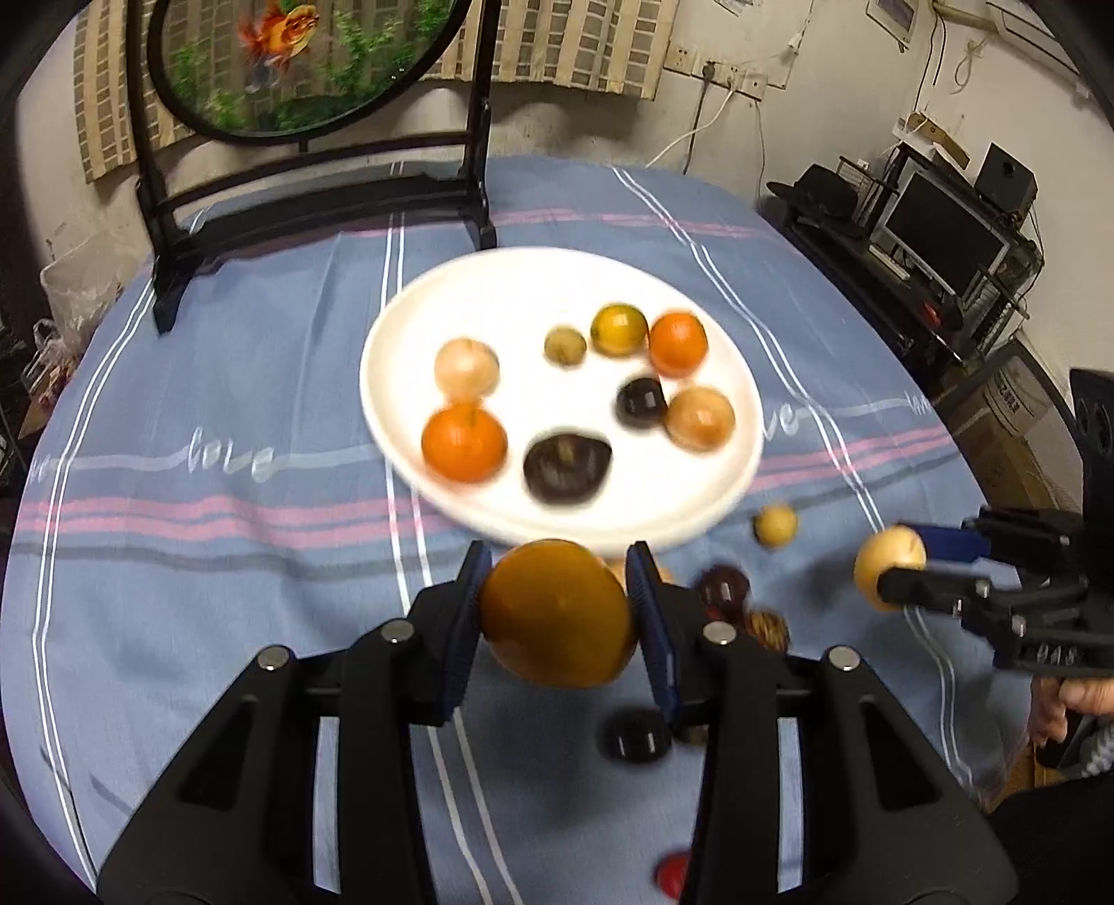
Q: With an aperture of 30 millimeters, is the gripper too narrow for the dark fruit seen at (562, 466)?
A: Yes
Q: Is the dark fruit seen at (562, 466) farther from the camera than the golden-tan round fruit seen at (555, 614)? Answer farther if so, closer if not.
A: Farther
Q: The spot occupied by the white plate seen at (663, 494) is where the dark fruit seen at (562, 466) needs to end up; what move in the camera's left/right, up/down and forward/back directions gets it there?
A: Right 59 millimeters, down 18 millimeters, forward 27 millimeters
